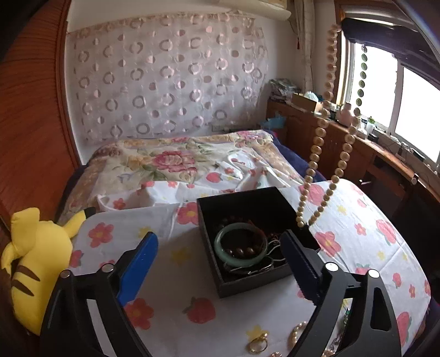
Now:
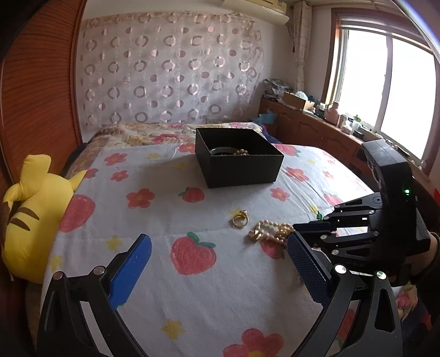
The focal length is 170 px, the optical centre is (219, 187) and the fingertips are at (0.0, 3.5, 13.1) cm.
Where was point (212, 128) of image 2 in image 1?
[218, 196]
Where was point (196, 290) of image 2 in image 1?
out of view
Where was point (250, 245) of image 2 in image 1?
out of view
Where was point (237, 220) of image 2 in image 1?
[255, 344]
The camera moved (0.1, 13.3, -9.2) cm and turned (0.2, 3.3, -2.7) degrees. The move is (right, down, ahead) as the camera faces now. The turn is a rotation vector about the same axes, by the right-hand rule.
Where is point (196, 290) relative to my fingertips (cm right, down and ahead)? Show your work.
Match in image 1: out of view, so can't triangulate
Depth by eye ≈ 13.8 cm
Right of the camera ≈ -2.2 cm
Down from the camera ≈ 9.8 cm
From the fingertips = (right, down, depth) - fingertips = (-2.2, 9.8, 13.8) - (0.0, 3.5, 13.1) = (-2.2, 6.3, 0.7) cm
Between the fingers? no
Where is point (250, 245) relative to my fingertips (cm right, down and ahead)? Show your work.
Match in image 1: out of view, so can't triangulate
Depth by eye ≈ 18.7 cm
Right of the camera ≈ 3.6 cm
Down from the camera ≈ 6.9 cm
From the fingertips = (right, down, depth) - fingertips = (3.6, 6.9, 18.7) - (0.0, 3.5, 13.1) = (3.6, 3.4, 5.6) cm
Between the fingers? no
